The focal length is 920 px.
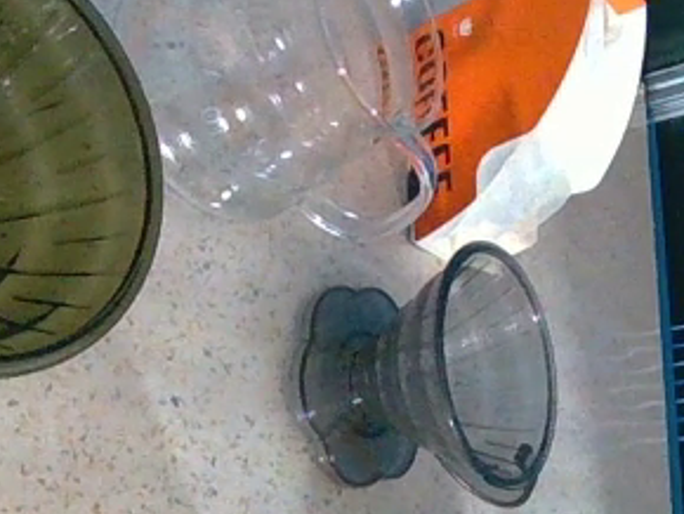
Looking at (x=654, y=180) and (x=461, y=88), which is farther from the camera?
(x=654, y=180)

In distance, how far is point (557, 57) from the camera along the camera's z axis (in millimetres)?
450

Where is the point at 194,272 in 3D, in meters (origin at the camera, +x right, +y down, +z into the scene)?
(-0.057, 0.006, 0.368)

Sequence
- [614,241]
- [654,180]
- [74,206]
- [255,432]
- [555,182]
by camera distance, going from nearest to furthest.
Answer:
[74,206] < [255,432] < [555,182] < [614,241] < [654,180]

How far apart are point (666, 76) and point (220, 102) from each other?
719 mm

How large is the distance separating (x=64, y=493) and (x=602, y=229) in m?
0.56

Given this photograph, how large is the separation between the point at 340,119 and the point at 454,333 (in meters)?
0.13

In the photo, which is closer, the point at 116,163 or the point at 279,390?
the point at 116,163

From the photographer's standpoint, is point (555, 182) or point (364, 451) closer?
point (364, 451)

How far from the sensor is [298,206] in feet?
1.41

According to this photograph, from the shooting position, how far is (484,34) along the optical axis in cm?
49.0

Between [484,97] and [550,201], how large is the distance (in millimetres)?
67

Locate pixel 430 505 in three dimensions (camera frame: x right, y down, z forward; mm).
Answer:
(46, 129, 469)

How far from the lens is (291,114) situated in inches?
13.44

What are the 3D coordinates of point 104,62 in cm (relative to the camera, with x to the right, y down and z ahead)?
(-6.0, -5.0, 24.4)

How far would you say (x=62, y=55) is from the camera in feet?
0.80

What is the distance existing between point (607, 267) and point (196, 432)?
48.4 centimetres

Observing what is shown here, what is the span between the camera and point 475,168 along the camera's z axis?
475mm

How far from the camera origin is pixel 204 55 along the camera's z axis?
0.36 metres

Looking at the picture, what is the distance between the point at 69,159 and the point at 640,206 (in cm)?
69.1

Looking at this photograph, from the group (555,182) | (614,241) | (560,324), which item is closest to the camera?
(555,182)

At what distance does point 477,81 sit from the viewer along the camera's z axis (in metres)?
0.48

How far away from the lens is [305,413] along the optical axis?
39.1 cm
